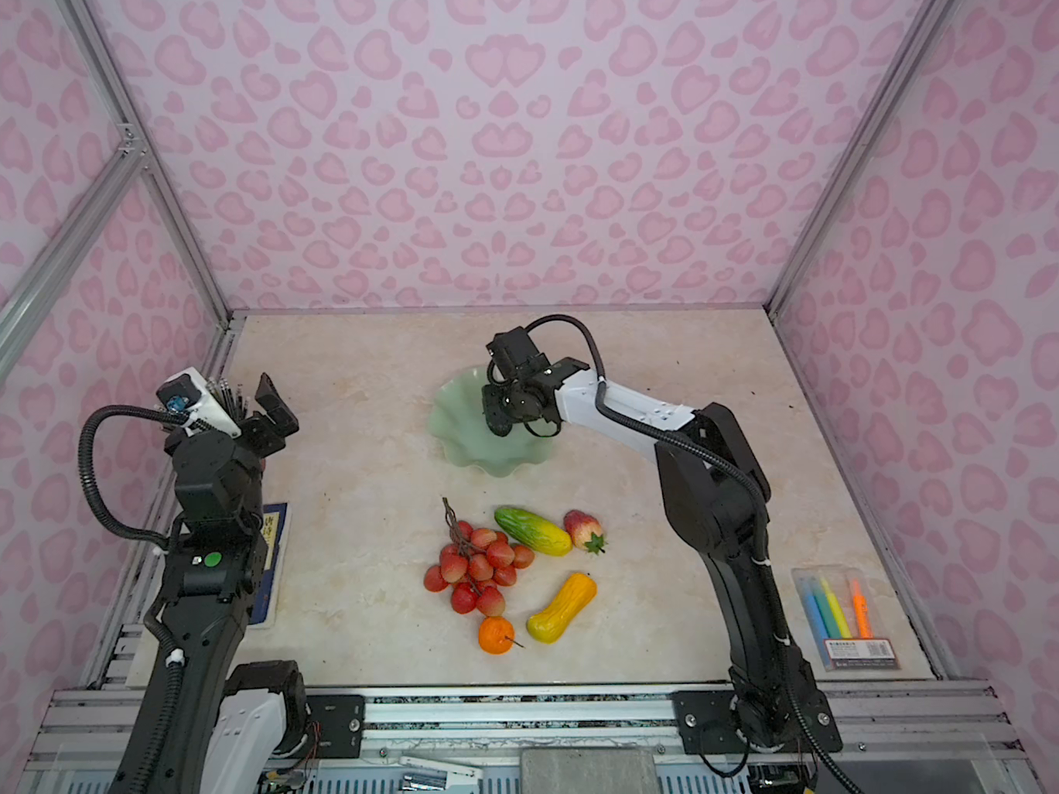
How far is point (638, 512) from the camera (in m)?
0.94
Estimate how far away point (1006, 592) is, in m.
0.76
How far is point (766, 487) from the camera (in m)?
0.60
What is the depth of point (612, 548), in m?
0.91
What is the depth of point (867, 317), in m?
1.01
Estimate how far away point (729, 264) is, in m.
1.19
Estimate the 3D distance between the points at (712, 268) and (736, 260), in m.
0.05
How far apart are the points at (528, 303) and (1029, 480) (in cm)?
83.4
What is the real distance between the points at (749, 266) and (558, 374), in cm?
67.4
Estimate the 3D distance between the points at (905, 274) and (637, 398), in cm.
58.5
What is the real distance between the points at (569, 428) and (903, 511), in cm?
54.8
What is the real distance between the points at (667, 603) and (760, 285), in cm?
72.1
